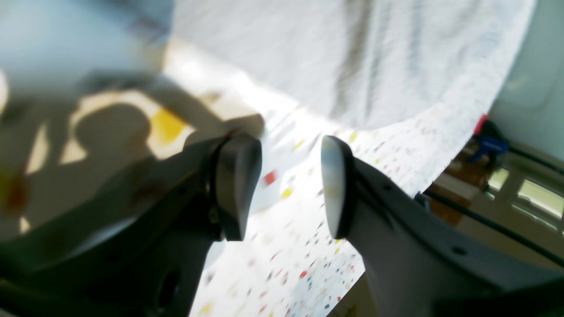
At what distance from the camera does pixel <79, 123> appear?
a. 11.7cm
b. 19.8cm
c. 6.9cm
c
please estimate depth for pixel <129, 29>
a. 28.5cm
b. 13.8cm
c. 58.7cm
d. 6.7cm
d
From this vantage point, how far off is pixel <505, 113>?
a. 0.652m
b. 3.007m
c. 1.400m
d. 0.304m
a
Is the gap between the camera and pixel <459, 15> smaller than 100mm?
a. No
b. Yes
a
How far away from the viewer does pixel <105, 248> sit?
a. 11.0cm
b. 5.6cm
b
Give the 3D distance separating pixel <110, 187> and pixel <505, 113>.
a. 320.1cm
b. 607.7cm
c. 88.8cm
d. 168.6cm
c
